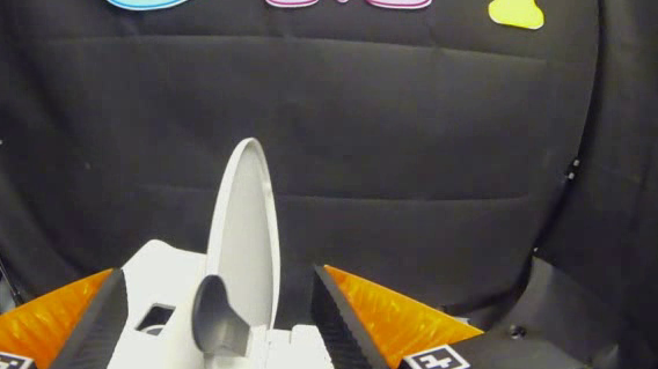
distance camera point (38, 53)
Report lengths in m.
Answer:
Somewhere near 0.649 meters.
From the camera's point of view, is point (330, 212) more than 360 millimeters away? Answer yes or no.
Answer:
yes
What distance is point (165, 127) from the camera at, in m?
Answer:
0.754 meters.
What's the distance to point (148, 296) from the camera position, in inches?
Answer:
Somewhere near 17.0 inches.
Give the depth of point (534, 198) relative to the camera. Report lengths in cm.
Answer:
91.9 centimeters.
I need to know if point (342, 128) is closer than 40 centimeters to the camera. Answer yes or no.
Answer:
no
